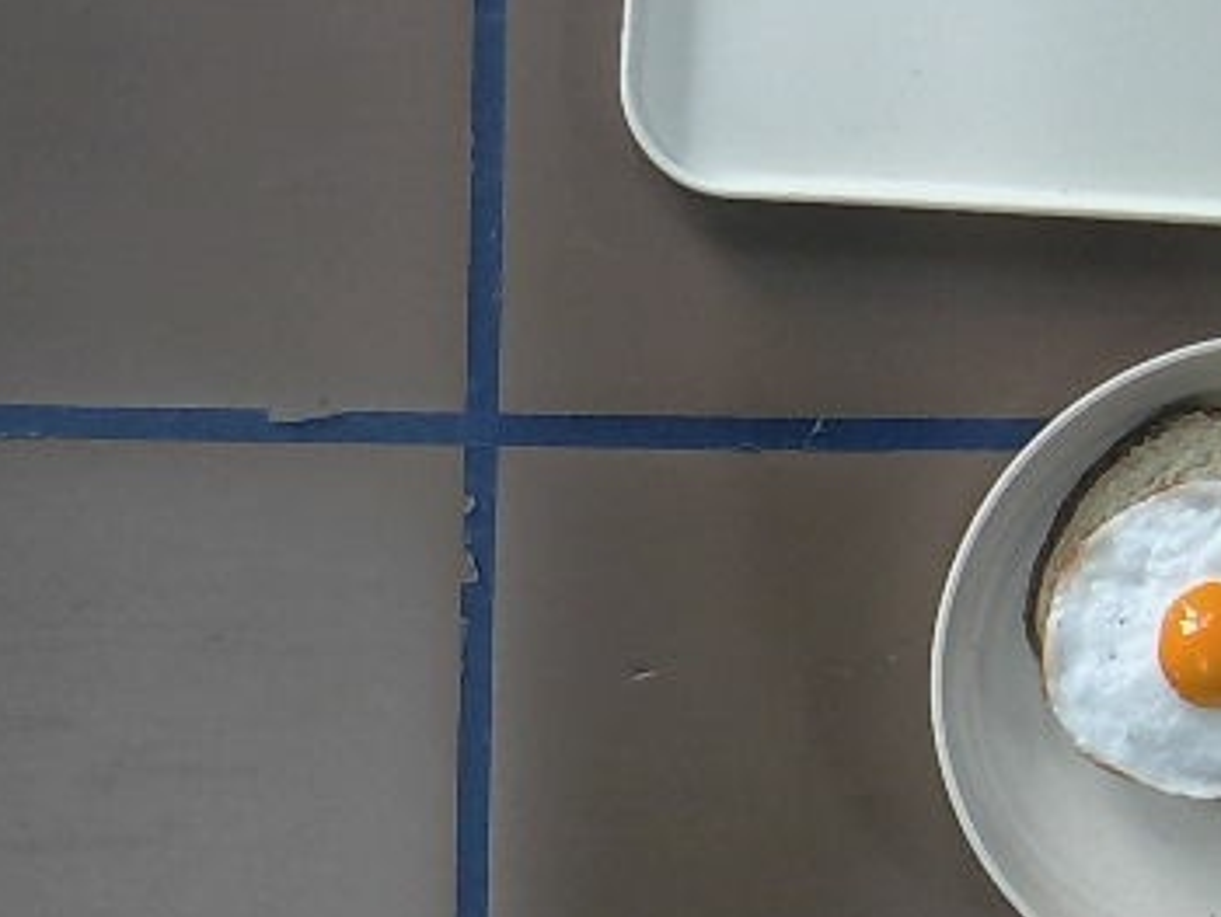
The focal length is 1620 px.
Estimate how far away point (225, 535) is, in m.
0.491
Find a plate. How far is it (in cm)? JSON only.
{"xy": [1173, 897], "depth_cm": 49.0}
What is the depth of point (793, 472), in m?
0.488
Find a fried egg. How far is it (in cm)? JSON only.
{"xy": [1205, 625], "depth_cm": 45.4}
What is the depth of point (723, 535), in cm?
48.9
